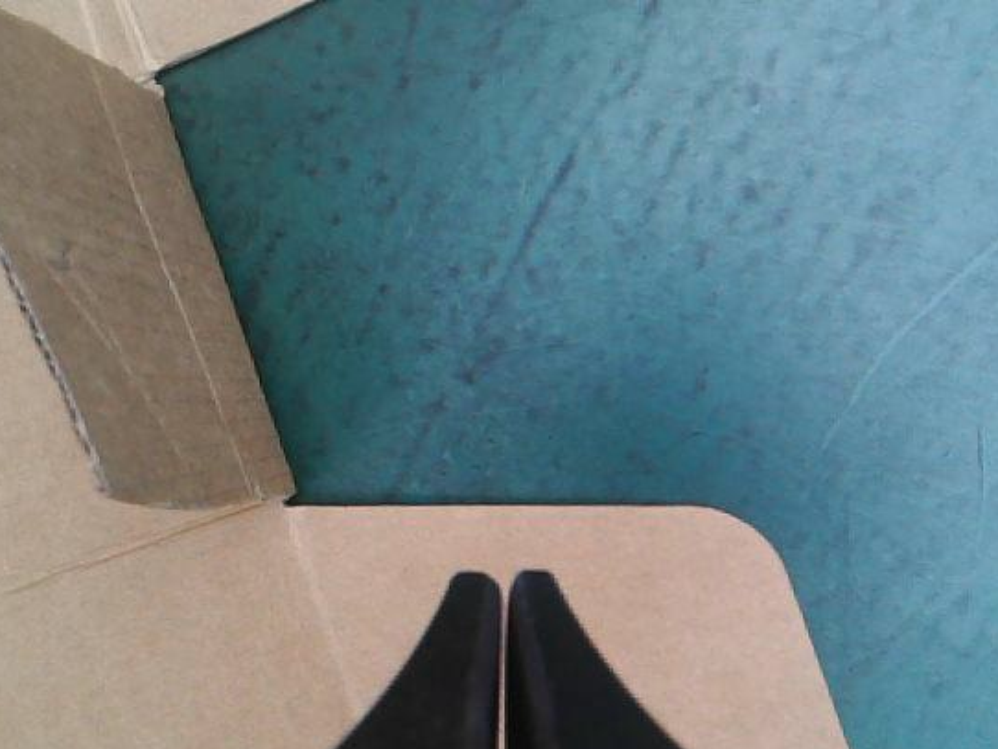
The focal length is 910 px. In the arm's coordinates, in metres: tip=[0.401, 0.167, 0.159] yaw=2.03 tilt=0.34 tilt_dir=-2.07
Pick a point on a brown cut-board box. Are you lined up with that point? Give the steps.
Brown cut-board box: at (127, 672)
Where the gripper would land: (564, 520)
Error right in the picture ≈ -0.104 m
Error up in the picture ≈ -0.043 m
Picture right, in the arm's axes = (cos(yaw), sin(yaw)) = (cos(2.03), sin(2.03)) = (-0.443, 0.896)
Picture up, in the arm's axes = (-sin(yaw), cos(yaw)) = (-0.896, -0.443)
Move = error right × picture right + error up × picture up = -0.104 × (-0.443, 0.896) + (-0.043) × (-0.896, -0.443) = (0.085, -0.074) m
New position = tip + move = (0.401, 0.167) + (0.085, -0.074) = (0.486, 0.093) m
Length of the move = √(0.085² + (-0.074)²) = 0.113 m
Lined up (within 0.02 m)? 0.113 ≥ 0.02, so no
